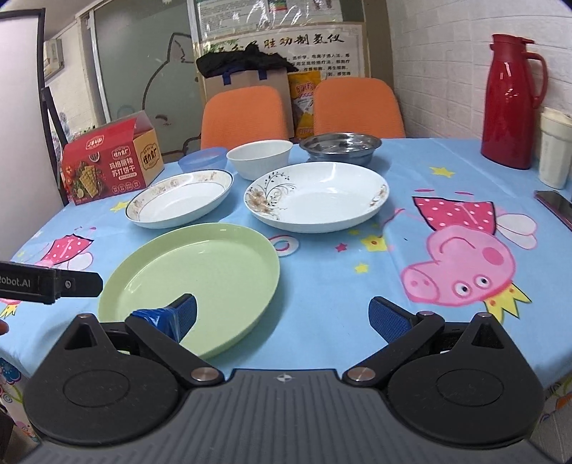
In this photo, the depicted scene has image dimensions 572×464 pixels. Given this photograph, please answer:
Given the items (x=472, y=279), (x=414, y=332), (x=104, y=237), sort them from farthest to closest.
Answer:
(x=104, y=237)
(x=472, y=279)
(x=414, y=332)

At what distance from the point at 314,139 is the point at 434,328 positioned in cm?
45.8

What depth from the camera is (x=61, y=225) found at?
0.43m

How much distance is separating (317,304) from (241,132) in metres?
0.92

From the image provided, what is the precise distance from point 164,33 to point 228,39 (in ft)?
1.41

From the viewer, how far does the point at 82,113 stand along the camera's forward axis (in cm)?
140.1

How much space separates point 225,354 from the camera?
0.579 feet

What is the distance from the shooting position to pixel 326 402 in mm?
46

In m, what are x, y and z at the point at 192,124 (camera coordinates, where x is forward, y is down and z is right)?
(1.491, -0.666, -0.579)

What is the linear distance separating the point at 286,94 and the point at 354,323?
124.0cm

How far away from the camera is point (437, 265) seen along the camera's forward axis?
0.22 m

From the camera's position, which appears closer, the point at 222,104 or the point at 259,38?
the point at 222,104

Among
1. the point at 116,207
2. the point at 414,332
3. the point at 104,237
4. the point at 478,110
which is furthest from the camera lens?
the point at 478,110

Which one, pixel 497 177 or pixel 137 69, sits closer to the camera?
pixel 497 177

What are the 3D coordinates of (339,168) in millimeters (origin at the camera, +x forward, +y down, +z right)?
(382, -94, 78)

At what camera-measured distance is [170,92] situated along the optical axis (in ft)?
4.50

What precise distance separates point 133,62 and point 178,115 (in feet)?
1.68

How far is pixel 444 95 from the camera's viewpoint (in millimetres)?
769

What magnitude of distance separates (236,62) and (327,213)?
3.771ft

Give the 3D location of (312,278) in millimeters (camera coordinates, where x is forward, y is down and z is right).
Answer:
(235, 42, 23)

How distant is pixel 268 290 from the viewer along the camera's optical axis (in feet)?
0.70

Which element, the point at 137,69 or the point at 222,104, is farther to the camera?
the point at 137,69

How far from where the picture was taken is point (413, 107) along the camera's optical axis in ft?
3.54
